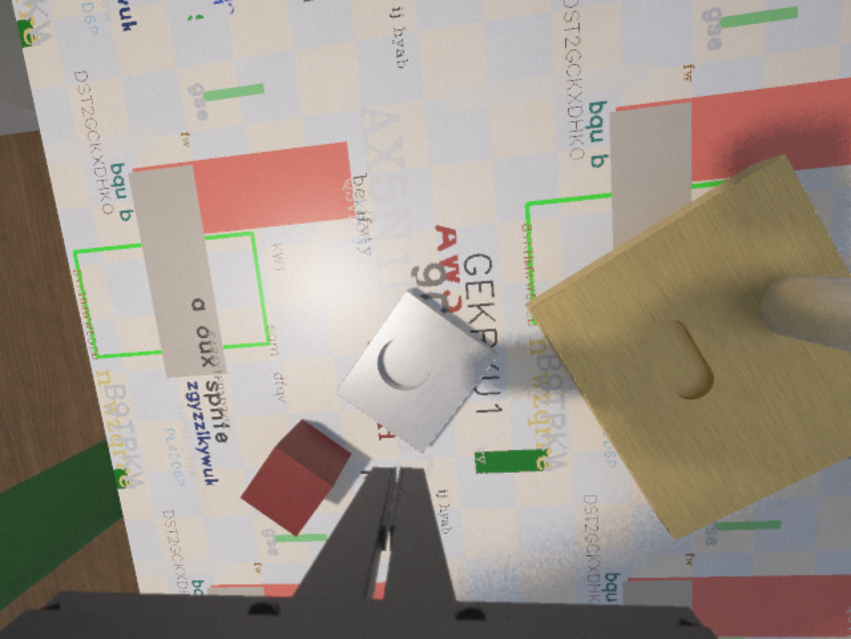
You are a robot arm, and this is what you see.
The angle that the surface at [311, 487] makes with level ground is 0°.
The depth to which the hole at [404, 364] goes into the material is 0.8 cm.
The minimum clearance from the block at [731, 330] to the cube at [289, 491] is 14.1 cm.
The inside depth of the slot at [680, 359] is 0.5 cm.
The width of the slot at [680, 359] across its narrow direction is 2.1 cm.
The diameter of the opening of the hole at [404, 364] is 3.2 cm.
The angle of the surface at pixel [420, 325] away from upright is 90°.
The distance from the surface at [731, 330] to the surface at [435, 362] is 15.4 cm.
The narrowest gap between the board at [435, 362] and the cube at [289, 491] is 3.3 cm.
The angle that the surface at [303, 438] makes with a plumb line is 0°.
